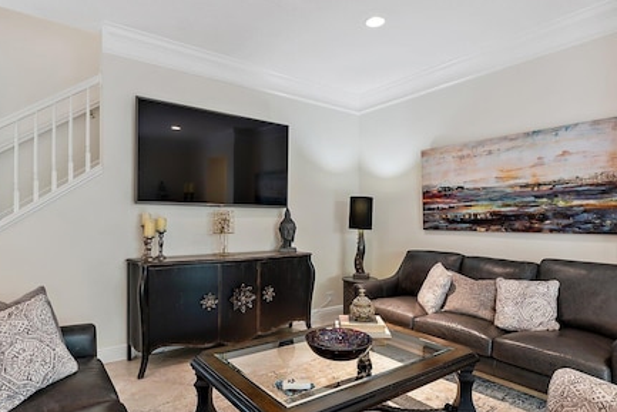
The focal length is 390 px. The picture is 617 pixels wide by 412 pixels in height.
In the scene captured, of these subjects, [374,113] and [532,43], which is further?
[374,113]

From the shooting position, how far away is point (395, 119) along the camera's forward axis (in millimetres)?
4438

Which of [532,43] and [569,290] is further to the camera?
[532,43]

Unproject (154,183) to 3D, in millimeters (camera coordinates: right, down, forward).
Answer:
(-1314, -189, 3283)

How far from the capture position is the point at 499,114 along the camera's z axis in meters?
3.54

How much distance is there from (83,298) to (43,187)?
1.17 metres

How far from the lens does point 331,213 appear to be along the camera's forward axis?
4.56 m

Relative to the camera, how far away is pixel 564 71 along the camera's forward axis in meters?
3.15

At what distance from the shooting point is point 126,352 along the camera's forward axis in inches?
123

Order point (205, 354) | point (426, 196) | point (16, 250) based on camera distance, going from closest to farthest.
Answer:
point (205, 354), point (16, 250), point (426, 196)

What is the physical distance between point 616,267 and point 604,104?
1185 millimetres

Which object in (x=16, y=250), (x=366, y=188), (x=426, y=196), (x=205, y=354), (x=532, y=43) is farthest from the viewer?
(x=366, y=188)

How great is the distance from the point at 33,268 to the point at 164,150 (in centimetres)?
134

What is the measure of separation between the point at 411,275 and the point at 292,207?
4.64ft

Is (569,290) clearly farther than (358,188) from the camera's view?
No

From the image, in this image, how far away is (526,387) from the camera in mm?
2409

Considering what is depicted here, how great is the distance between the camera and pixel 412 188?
4.22 metres

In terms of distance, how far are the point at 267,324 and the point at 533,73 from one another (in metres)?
3.10

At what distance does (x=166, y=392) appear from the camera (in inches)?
100

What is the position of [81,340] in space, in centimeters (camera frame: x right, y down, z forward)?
(-124, 73, 206)

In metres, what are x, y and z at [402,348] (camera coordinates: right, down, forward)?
(0.53, 0.81, 2.19)

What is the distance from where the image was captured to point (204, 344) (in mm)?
3033

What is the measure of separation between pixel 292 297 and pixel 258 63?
2.26m
